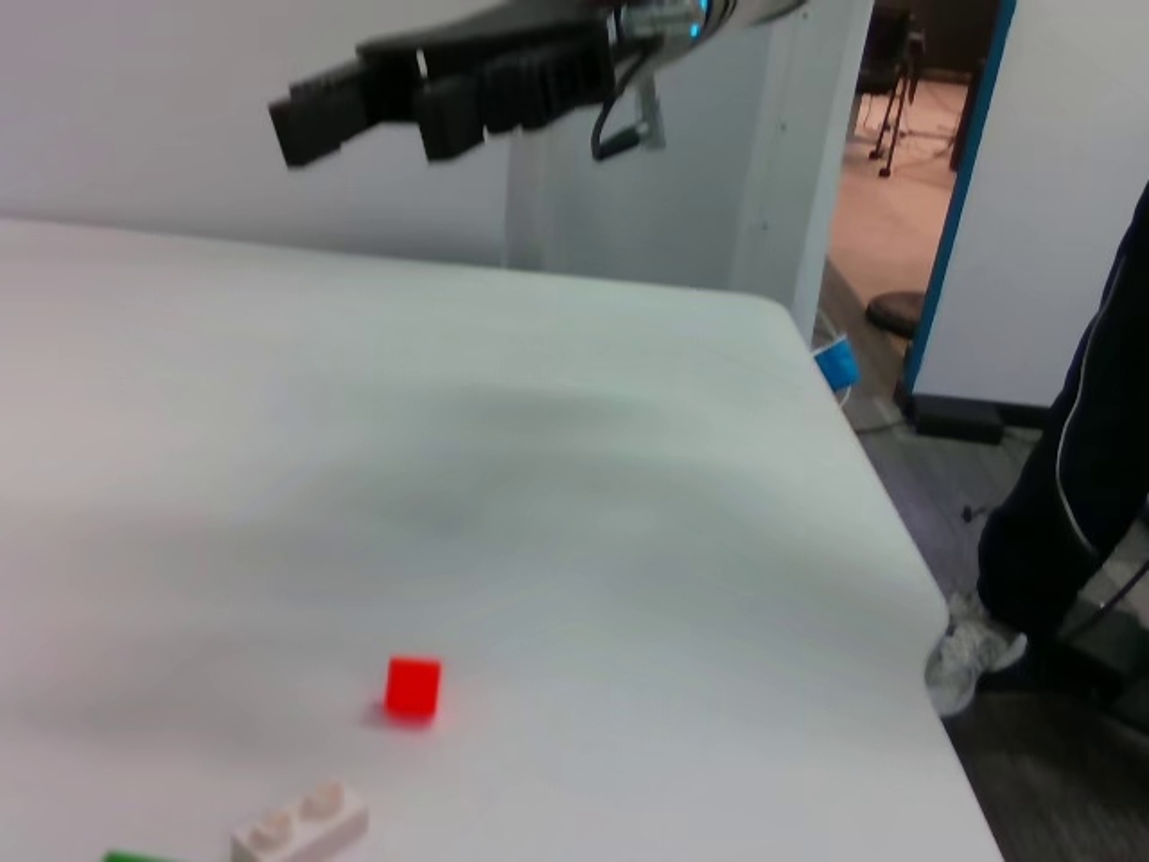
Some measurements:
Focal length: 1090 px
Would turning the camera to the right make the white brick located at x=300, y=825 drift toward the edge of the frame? Yes.
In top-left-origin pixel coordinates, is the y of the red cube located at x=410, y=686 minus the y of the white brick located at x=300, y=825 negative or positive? Negative.
